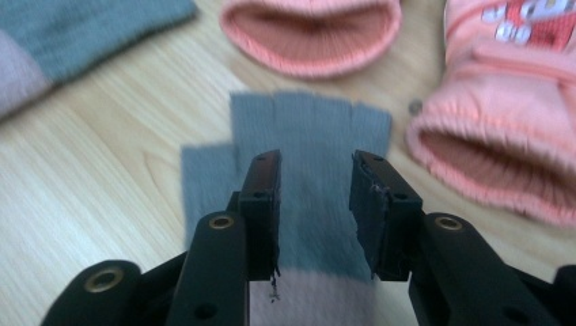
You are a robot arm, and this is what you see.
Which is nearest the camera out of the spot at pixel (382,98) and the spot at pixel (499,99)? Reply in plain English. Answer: Of the spot at pixel (382,98) and the spot at pixel (499,99), nearest the camera position is the spot at pixel (499,99).
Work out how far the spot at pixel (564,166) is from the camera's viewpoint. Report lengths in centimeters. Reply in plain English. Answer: From where the picture was taken, the spot at pixel (564,166) is about 11.3 centimeters away.
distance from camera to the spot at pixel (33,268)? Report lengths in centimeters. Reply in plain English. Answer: From the lens, the spot at pixel (33,268) is about 13.7 centimeters away.
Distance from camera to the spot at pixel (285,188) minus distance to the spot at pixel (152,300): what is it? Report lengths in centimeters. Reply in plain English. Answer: Seen from the camera, the spot at pixel (285,188) lies further off than the spot at pixel (152,300) by about 8.7 centimeters.
